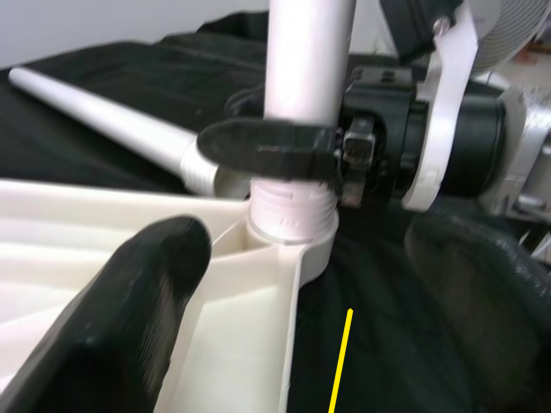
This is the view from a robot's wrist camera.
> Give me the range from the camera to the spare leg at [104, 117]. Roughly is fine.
Approx. 301 millimeters.
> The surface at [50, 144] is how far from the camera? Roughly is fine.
Approx. 332 millimeters.
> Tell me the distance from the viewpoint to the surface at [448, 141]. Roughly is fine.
Approx. 139 millimeters.
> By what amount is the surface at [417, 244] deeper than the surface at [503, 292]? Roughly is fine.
Approx. 32 millimeters.
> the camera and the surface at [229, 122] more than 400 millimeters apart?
No.
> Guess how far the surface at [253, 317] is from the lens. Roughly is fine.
Approx. 168 millimeters.
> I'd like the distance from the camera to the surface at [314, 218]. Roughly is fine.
Approx. 175 millimeters.
